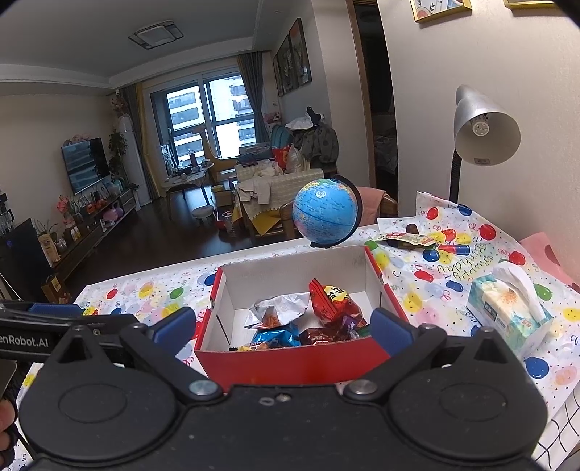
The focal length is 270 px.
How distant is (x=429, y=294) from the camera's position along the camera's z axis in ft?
1.521

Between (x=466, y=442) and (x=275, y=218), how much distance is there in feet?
7.483

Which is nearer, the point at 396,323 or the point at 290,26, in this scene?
the point at 396,323

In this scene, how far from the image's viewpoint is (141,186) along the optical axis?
434.5 centimetres

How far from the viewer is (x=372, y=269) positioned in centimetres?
44.4

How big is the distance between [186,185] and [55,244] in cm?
192.8

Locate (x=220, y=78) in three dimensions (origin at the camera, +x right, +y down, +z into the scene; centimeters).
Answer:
(-119.4, -310.7, 418.6)

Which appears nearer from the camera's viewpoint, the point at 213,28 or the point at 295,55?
the point at 295,55

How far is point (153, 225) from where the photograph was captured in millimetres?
3399

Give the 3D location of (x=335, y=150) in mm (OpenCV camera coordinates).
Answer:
(412, -798, 2100)

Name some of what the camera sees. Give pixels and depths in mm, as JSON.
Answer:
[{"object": "lamp", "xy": [482, 126], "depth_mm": 365}, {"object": "globe", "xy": [324, 212], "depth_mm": 515}]

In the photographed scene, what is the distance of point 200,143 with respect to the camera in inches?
184.86

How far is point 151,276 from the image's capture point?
0.720m

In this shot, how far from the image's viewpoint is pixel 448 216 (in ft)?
2.052

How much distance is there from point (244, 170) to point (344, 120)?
3.831ft

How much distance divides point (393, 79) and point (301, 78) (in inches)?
71.67

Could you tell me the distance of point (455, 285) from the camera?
477 millimetres

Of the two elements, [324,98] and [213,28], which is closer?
[324,98]
